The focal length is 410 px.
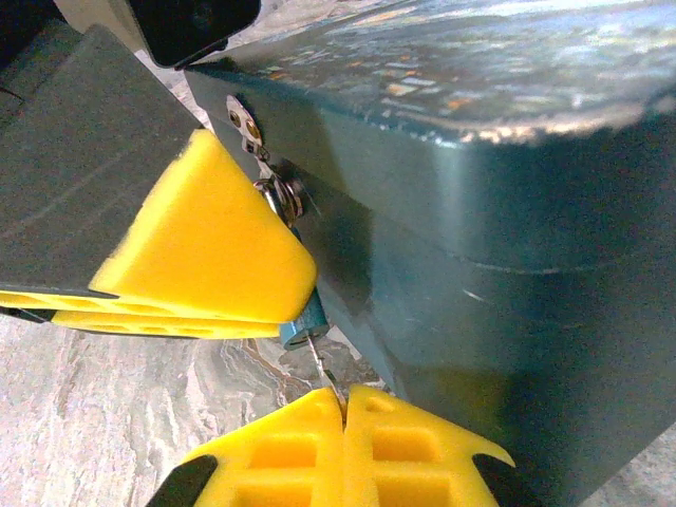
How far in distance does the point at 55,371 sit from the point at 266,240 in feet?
0.769

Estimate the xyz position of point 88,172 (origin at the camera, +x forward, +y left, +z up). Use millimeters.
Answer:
(73, 45, 14)

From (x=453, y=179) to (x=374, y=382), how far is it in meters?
0.122

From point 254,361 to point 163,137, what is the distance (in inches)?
5.08

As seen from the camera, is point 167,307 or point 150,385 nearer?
point 167,307

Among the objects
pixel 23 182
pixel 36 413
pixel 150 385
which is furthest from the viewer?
pixel 36 413

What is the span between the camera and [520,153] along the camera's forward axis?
0.041m

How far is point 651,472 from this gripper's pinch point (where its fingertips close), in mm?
83

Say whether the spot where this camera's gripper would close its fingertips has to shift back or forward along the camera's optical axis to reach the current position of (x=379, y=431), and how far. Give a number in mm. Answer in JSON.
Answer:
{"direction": "back", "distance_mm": 22}

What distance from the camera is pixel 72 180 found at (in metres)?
0.072

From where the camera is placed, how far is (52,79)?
0.077 meters

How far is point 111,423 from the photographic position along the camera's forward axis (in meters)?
0.197

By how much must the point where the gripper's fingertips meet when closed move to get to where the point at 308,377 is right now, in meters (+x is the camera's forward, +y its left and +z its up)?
(0.074, 0.013, -0.015)

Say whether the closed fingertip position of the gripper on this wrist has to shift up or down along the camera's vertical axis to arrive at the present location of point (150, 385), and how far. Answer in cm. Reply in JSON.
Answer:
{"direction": "down", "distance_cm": 2.9}

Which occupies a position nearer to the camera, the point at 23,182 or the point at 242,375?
the point at 23,182

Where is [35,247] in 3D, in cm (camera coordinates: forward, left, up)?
(6.9, 5.1, 0.1)

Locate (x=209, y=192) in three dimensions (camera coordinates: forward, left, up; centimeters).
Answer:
(7.7, 2.4, 1.1)

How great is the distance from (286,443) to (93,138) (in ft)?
0.213

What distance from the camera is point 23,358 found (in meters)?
0.267

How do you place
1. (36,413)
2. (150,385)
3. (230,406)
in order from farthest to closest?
(36,413) → (150,385) → (230,406)

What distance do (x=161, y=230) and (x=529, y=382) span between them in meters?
0.067

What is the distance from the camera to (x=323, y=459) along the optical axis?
0.063 meters

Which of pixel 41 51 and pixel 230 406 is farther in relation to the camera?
pixel 230 406

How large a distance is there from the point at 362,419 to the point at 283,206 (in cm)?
5.5

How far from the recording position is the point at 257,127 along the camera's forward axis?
101 mm

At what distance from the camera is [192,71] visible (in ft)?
0.444

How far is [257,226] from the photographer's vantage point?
0.082 m
